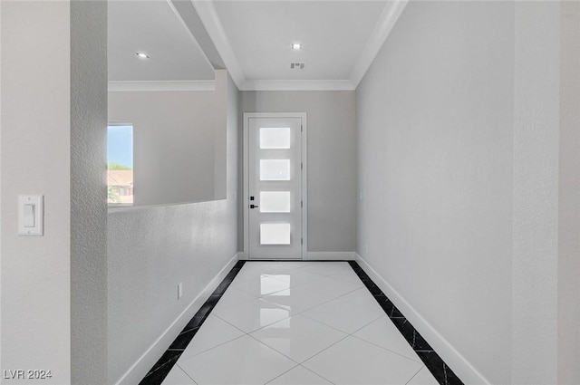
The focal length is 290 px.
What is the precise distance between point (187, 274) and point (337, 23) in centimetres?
280

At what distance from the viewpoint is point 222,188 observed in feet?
12.2

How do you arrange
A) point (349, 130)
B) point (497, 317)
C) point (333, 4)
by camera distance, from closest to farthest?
point (497, 317)
point (333, 4)
point (349, 130)

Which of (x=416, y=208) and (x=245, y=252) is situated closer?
(x=416, y=208)

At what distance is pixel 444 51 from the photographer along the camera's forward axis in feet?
6.03

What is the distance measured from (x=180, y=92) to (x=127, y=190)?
1.80 metres

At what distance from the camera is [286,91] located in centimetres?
453

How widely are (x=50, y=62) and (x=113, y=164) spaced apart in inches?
176

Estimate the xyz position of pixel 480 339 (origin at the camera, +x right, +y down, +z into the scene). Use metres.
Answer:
(0.99, 0.76, 1.50)

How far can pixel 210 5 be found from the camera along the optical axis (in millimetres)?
2584

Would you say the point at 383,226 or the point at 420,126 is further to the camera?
the point at 383,226

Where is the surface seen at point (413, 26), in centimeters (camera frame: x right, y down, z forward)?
(98, -132, 230)

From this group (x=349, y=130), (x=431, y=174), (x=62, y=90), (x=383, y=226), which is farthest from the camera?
(x=349, y=130)

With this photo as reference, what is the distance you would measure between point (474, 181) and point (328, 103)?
328 centimetres

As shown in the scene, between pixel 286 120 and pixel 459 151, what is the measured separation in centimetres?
316

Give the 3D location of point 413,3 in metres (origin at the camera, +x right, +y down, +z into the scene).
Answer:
(0.98, -1.50, 2.30)

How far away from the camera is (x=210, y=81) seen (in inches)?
183

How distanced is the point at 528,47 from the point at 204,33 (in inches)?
107

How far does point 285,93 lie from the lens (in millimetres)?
4531

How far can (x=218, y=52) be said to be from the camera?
10.6 feet

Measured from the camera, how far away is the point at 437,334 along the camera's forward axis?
193 centimetres

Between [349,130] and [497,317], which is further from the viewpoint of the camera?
[349,130]

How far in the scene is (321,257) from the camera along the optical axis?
458 cm
